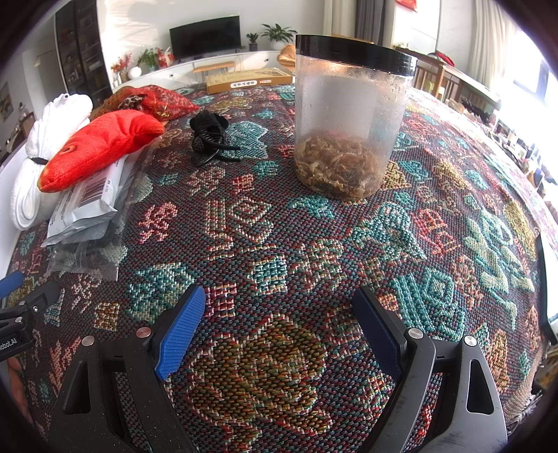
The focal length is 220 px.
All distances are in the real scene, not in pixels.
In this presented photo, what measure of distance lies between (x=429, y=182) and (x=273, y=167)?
16.3cm

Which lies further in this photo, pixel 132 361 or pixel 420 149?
pixel 420 149

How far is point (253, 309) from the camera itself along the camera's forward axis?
0.112m

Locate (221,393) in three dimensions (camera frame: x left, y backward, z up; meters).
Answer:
(0.027, -0.082, -0.081)

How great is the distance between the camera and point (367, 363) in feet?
0.293

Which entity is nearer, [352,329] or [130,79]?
[352,329]

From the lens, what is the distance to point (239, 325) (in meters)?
0.106

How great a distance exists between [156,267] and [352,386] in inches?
5.43

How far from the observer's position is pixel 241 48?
6.260 feet

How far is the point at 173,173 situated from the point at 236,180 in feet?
0.229

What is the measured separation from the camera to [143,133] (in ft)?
0.526

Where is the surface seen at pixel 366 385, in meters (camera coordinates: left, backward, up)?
(-0.046, -0.082, -0.078)

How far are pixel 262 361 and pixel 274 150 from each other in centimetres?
18.5

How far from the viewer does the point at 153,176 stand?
189mm

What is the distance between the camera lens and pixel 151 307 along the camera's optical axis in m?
0.111

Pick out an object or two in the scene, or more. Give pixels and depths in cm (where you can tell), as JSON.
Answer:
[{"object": "yellow flat box", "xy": [247, 81], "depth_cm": 35.5}, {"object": "black hair clip", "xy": [209, 139], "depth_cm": 19.1}, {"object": "clear jar", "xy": [349, 118]}, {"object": "towel", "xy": [38, 153]}, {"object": "patterned cloth", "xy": [279, 227], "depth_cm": 14.6}, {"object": "packet", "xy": [83, 205]}]

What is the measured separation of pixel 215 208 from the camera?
159 millimetres

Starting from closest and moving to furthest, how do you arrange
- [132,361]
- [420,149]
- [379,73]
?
[132,361], [379,73], [420,149]
